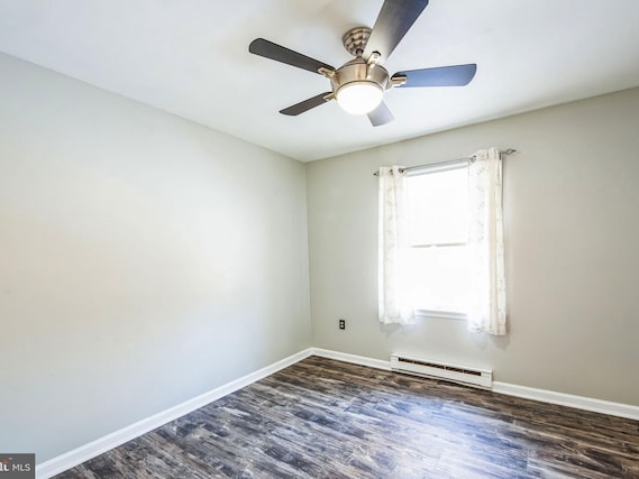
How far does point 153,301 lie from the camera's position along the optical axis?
8.13ft

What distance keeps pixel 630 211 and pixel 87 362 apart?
4.24m

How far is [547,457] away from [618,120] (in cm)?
261

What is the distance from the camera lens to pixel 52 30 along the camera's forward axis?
1.67 m

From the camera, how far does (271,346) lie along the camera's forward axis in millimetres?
3558

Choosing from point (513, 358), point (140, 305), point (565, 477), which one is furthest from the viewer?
point (513, 358)

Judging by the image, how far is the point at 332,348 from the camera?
13.0 ft

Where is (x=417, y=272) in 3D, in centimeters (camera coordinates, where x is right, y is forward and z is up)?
(108, 338, -36)

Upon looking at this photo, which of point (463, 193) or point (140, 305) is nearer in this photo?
point (140, 305)

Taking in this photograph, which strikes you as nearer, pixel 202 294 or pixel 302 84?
pixel 302 84

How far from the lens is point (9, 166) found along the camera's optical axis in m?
1.83

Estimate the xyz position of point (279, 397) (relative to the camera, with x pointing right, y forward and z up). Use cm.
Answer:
(-39, 290, -152)

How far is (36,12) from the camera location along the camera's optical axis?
1.54 m

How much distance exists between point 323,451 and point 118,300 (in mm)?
1857

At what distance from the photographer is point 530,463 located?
1930mm

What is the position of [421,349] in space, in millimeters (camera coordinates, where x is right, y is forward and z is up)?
(1117, 3324, -1202)

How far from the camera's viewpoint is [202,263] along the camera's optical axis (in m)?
2.88

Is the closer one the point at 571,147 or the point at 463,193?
the point at 571,147

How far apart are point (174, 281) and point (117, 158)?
1074mm

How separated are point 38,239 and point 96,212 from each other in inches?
14.6

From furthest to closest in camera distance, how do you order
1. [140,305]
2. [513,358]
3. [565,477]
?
[513,358] → [140,305] → [565,477]

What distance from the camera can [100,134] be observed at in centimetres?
223

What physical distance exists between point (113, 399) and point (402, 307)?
2698 mm
